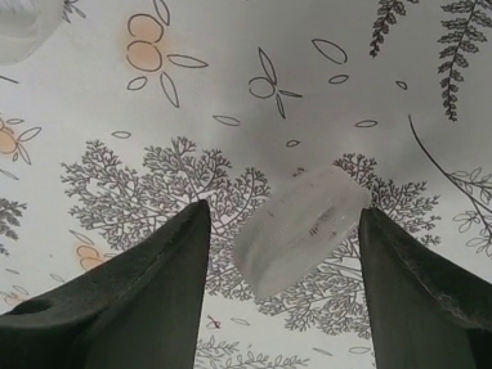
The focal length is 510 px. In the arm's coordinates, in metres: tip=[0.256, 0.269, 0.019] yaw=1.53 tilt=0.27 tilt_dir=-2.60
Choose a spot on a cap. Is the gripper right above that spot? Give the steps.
Cap: pixel (300, 230)
Spot straight below the gripper: (283, 214)
Error right in the picture ≈ 0.006 m
Error up in the picture ≈ -0.002 m
Picture right, in the arm's axes = (cos(yaw), sin(yaw)) = (cos(1.53), sin(1.53)) = (0.041, 0.999)
Picture up, in the arm's axes = (-sin(yaw), cos(yaw)) = (-0.999, 0.041)
Move = error right · picture right + error up · picture up = 0.006 · (0.041, 0.999) + (-0.002) · (-0.999, 0.041) = (0.002, 0.006) m
New position = tip + move = (0.256, 0.269) + (0.002, 0.006) = (0.258, 0.275) m
Length of the move = √(0.002² + 0.006²) = 0.006 m
Lined up (within 0.02 m)? 0.006 < 0.02, so yes
